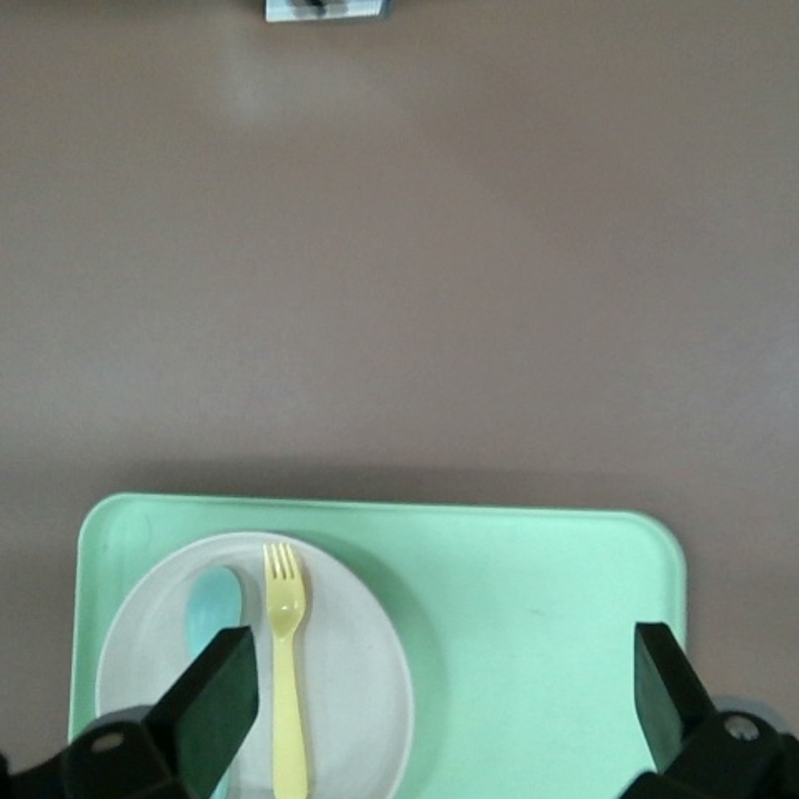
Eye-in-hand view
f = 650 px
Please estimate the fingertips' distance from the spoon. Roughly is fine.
The spoon is located 27 cm from the end effector's fingertips.
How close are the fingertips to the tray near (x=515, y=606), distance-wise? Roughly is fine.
Measured at the fingertips, my distance to the tray is 23 cm.
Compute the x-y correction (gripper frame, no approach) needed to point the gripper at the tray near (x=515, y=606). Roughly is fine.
To line the gripper up with the tray near (x=515, y=606) in its own frame, it should move 3 cm right and 9 cm down.
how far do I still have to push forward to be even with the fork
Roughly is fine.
Counting only the direction the gripper points, the fork is ahead of the jaw tips by 21 cm.
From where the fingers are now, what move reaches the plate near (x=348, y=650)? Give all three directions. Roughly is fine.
I can touch the plate with my fingertips by moving 7 cm left, 11 cm down and 21 cm forward.
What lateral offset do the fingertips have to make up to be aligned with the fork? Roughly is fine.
For the fingers to line up with the fork, the hand should shift 11 cm left.
